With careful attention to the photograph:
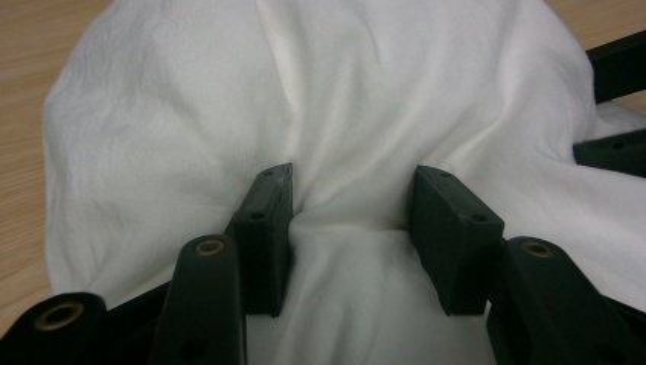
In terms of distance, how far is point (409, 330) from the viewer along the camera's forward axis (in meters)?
0.08

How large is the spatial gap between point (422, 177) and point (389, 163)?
0.54 inches

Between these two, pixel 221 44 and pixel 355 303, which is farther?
pixel 221 44

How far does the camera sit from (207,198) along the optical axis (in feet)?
0.35

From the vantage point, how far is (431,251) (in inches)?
3.47

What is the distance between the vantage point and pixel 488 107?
0.362 ft

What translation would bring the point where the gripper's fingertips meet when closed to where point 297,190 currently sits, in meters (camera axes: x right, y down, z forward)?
(-0.013, 0.007, 0.002)

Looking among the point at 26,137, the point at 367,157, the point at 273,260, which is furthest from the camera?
the point at 26,137

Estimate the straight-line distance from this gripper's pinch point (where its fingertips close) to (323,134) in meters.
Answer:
0.01

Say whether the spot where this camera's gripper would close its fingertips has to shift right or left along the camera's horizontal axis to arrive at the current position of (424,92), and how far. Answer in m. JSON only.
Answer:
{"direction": "right", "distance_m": 0.029}

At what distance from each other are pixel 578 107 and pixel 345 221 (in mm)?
89

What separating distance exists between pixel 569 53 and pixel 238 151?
4.87 inches

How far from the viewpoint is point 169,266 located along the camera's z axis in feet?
0.32

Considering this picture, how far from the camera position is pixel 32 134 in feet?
0.62

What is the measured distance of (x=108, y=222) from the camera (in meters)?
0.10

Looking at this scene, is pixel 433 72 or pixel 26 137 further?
pixel 26 137

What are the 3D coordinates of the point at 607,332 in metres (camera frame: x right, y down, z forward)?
(0.042, 0.022, 0.049)

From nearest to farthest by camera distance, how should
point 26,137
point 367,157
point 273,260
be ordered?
point 273,260, point 367,157, point 26,137

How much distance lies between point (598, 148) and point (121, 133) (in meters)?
0.15

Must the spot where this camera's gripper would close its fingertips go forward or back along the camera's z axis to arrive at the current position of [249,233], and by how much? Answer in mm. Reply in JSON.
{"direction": "back", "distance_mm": 32}

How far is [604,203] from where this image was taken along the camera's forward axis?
0.09 metres

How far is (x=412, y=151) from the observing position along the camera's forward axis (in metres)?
0.11

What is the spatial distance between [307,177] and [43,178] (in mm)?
154

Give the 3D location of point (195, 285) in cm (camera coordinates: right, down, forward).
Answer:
(-2.4, 1.9, 6.1)

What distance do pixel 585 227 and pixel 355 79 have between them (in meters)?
0.08

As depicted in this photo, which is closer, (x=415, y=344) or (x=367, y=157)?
(x=415, y=344)

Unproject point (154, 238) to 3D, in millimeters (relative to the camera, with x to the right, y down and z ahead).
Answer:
(-50, 16, 98)
